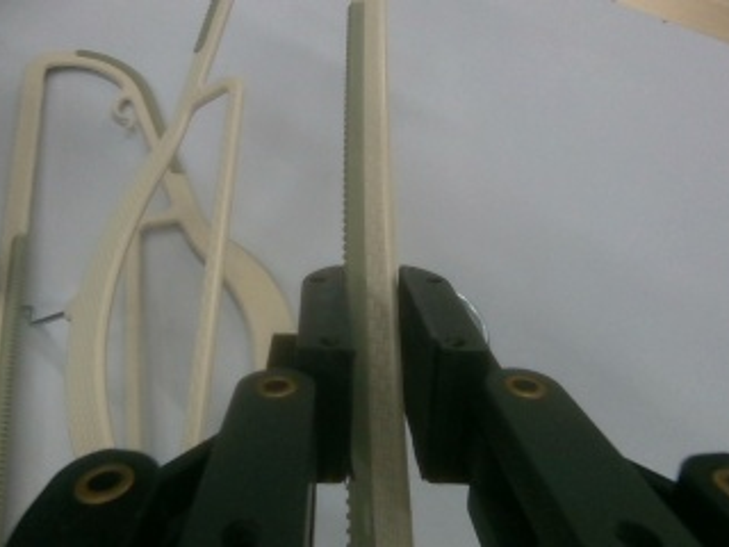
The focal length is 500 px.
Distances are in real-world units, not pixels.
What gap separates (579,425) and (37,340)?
0.220 metres

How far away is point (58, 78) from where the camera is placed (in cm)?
27.7

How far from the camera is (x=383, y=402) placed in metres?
0.089

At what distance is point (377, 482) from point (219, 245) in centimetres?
16.5

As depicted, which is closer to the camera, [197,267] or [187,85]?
[197,267]

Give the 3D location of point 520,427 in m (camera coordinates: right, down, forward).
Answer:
(0.020, 0.020, 0.064)

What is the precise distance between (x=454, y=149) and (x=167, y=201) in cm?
15.1

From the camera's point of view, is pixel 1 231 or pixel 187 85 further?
pixel 187 85

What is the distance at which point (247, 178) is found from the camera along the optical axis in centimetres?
25.1

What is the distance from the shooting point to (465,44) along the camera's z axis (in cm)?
30.6

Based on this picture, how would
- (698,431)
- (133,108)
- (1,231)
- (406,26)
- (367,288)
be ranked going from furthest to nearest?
(406,26), (133,108), (1,231), (698,431), (367,288)

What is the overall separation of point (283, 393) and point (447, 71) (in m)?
0.268

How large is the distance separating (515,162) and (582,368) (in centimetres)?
11.0

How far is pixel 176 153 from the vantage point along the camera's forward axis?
0.838 feet

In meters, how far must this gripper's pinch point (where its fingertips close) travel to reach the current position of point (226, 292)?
0.124

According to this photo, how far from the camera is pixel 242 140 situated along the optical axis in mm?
262

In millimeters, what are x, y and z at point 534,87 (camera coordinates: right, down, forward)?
(96, -106, 291)

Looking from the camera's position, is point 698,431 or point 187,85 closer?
point 698,431

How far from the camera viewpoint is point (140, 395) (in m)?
0.196

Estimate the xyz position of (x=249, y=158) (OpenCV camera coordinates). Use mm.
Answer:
(-61, -61, 257)

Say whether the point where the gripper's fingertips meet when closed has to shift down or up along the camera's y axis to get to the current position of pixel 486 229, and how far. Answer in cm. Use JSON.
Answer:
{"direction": "up", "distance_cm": 3.0}

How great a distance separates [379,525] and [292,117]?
9.19 inches

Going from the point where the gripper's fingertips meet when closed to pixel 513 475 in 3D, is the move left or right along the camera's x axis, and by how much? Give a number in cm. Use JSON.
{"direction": "right", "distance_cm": 1.9}

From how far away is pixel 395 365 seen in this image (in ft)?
0.302

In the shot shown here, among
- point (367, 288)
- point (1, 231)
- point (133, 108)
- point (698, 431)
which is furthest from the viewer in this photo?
point (133, 108)

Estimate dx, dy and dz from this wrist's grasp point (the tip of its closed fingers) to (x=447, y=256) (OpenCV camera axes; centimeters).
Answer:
(3.9, -1.7, 12.3)

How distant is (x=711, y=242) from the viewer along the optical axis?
24.6cm
